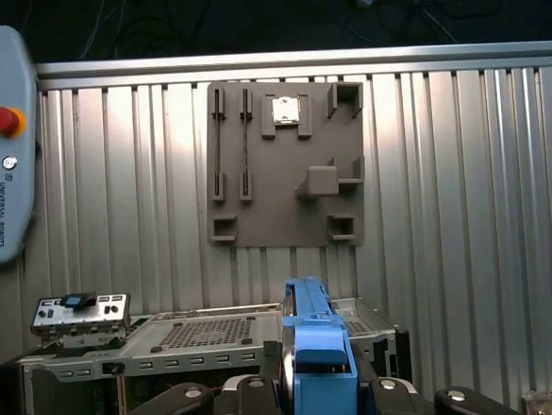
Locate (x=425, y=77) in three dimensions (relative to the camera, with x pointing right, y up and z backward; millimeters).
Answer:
(208, 180, -517)

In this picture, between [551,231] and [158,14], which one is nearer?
[551,231]

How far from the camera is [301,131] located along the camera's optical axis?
49.0 cm

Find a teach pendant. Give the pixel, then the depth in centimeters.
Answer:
(4, 144), 46.1 centimeters

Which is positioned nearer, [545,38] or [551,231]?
[551,231]

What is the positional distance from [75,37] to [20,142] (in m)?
1.083

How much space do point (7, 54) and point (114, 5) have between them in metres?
1.041

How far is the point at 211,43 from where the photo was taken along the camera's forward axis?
1.331 m

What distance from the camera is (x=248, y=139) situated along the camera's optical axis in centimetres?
49.3

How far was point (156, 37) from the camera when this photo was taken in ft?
4.363

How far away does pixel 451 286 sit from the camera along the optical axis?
0.499m

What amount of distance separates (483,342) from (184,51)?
4.148 ft

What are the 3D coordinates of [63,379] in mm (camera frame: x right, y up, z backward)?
(-181, -147, -316)

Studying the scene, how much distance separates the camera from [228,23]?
1.335 m

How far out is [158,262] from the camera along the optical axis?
0.495 m

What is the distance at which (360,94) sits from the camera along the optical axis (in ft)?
1.548

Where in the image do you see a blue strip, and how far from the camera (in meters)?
(312,337), 0.124 meters

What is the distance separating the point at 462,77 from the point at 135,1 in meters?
1.246

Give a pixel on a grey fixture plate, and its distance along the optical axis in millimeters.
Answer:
(287, 164), 494 millimeters
